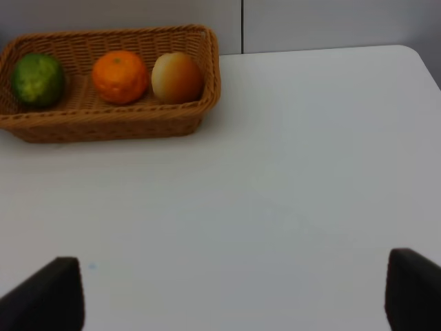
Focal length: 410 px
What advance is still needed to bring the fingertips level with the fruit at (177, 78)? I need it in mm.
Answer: About 429 millimetres
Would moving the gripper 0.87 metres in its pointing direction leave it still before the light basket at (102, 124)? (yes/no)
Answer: No
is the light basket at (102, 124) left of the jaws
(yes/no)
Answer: Yes
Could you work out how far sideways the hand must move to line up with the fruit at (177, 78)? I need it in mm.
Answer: Left: 56 millimetres
